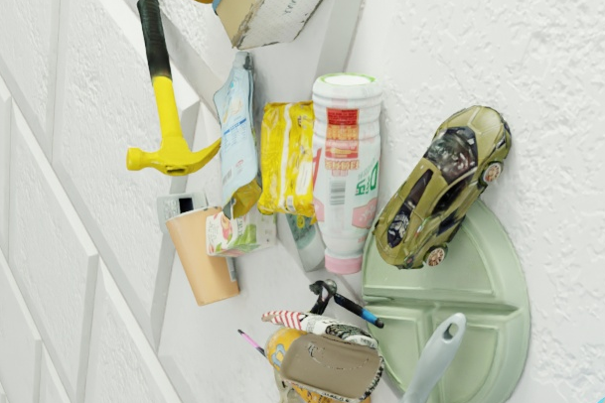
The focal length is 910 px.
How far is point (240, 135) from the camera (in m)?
1.068
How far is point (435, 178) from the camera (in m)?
0.757
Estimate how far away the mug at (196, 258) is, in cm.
122.0
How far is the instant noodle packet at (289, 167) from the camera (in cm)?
97.9
